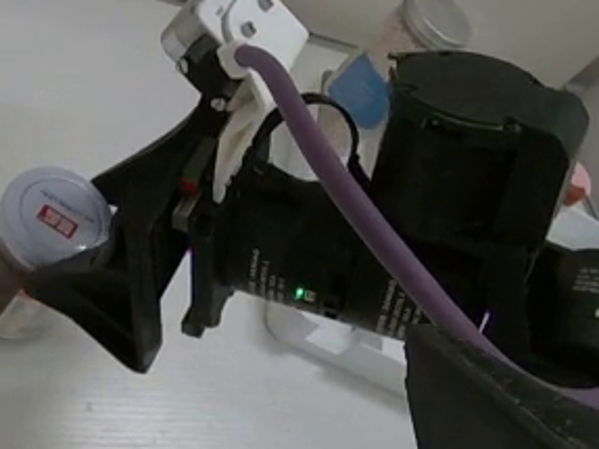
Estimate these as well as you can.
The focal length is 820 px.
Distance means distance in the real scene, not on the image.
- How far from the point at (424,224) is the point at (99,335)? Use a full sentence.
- Measured in 3D, the distance from the point at (99,335) to the point at (424,224) is 6.6 inches.
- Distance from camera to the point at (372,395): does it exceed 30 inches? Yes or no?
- No
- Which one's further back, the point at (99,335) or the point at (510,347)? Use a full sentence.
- Between the point at (99,335) and the point at (510,347), the greater distance from the camera belongs to the point at (99,335).
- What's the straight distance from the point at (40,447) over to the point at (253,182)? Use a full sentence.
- The segment joining the point at (40,447) and the point at (253,182) has a length of 8.2 inches.
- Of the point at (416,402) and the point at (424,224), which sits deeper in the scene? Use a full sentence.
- Comparing the point at (416,402) with the point at (424,224), the object at greater depth is the point at (424,224).
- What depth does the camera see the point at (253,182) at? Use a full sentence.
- The point at (253,182) lies at roughly 13.4 inches from the camera.
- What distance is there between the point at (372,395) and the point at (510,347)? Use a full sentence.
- The 3D distance between the point at (372,395) and the point at (510,347) comes to 12.0 inches.
